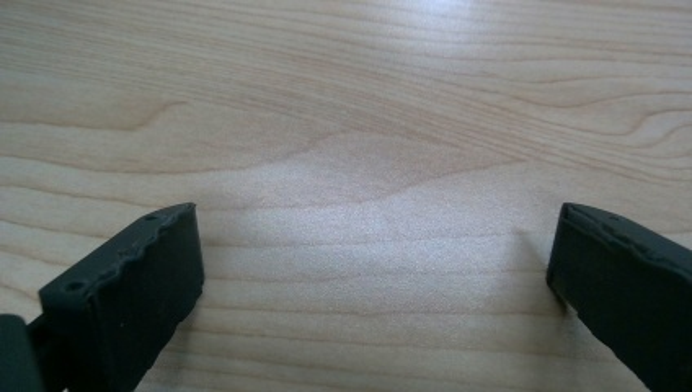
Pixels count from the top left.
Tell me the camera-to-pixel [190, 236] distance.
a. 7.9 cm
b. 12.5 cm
a

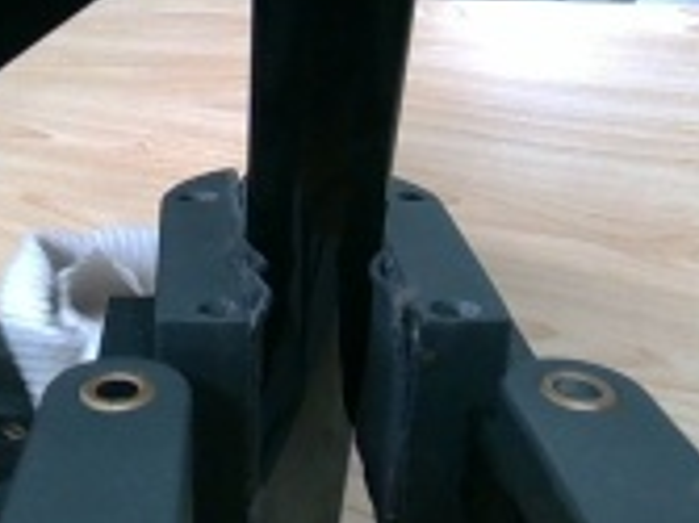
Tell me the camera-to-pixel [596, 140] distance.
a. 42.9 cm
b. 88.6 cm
a

